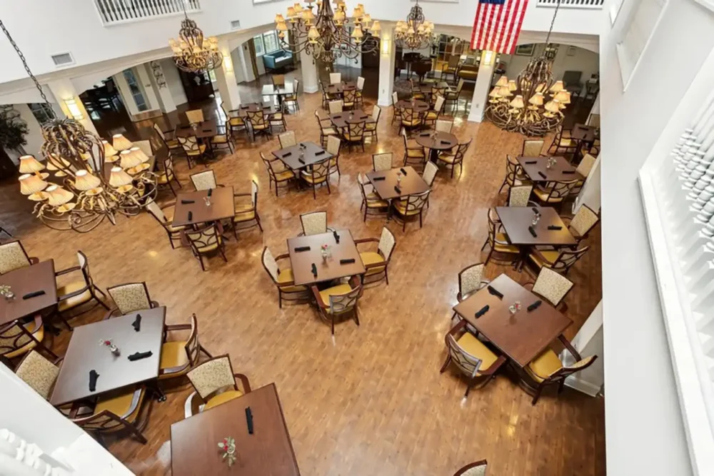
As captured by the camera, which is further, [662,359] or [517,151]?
[517,151]

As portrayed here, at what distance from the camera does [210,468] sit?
3291mm

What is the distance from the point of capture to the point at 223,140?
10.2m

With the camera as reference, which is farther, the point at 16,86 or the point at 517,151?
the point at 517,151

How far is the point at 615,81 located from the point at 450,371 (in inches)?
193

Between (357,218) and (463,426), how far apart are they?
4667 mm

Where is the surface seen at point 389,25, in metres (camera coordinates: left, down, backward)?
(-1.11, -7.28, -11.61)

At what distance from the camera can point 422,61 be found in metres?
15.8

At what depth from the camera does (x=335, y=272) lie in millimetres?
5402

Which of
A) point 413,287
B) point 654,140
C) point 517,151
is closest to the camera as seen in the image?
point 654,140

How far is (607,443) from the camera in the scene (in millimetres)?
2166

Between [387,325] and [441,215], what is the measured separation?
3354 mm

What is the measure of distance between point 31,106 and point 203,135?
5.42m

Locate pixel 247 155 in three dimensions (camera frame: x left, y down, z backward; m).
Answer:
(3.31, -2.50, -10.25)

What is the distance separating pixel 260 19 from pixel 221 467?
1239 centimetres

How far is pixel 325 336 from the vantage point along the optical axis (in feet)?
17.8

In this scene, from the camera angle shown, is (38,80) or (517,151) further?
(517,151)

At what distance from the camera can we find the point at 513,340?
4.43m

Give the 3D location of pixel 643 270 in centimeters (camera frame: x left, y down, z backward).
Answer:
(-195, 22, -230)

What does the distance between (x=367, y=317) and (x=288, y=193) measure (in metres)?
4.24

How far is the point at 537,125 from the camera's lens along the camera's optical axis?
621cm

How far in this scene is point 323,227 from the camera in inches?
254

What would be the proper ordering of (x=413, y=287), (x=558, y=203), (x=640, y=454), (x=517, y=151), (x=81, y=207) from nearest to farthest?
(x=640, y=454), (x=81, y=207), (x=413, y=287), (x=558, y=203), (x=517, y=151)
